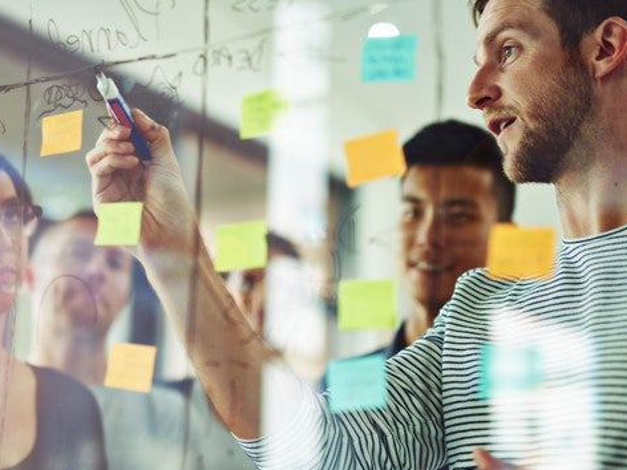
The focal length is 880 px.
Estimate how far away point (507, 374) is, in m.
0.985
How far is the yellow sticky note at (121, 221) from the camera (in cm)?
126.4
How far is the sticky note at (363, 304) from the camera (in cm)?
115.0
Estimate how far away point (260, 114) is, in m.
1.251
